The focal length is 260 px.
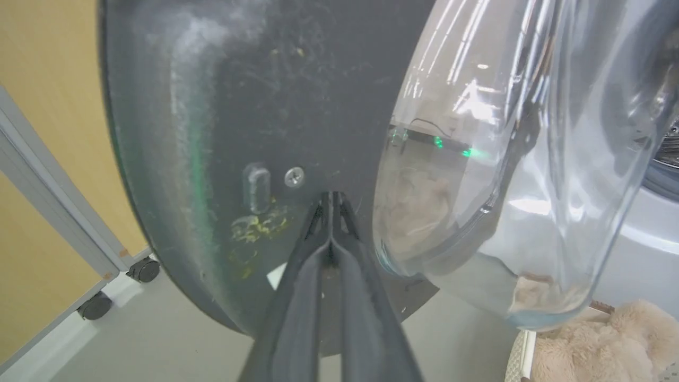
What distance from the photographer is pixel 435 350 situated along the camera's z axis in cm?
50.5

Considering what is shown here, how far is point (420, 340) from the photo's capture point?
523 mm

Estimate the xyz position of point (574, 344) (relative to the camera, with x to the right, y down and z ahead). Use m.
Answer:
(0.372, 0.249, 0.379)

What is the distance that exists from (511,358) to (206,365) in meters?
0.59

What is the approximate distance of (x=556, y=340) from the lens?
0.40 m

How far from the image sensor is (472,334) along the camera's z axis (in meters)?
0.52

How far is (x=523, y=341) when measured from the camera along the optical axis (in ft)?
1.30

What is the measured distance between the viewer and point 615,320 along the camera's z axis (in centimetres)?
37.2

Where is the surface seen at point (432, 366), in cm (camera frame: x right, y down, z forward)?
(18.4, 34.8, 48.3)

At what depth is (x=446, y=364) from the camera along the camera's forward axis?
483 millimetres

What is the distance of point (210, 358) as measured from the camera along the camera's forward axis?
1.815ft

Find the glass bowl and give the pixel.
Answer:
(504, 186)
